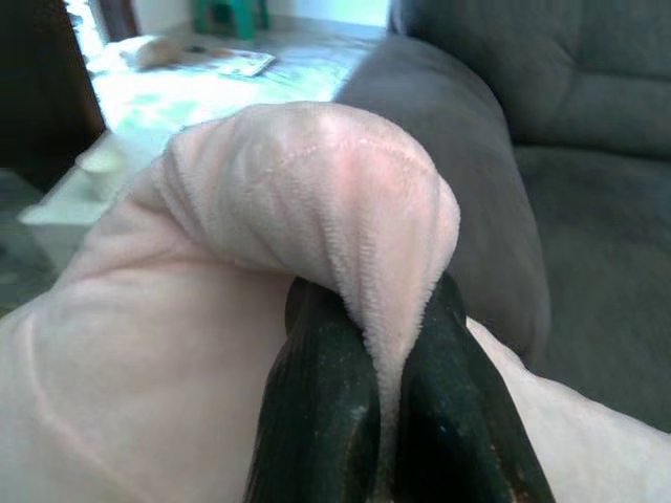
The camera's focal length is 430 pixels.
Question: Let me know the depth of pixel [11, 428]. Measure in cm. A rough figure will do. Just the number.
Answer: 10

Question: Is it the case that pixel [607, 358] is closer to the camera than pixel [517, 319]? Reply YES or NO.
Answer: NO

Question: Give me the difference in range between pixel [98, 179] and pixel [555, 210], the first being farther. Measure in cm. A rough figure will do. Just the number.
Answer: 17

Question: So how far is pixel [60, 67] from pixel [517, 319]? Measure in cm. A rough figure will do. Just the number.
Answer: 93

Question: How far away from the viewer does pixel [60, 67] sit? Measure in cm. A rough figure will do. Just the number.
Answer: 82

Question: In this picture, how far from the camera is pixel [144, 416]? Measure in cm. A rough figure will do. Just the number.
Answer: 10

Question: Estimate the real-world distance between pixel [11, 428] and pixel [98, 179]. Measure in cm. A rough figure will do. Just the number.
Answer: 72

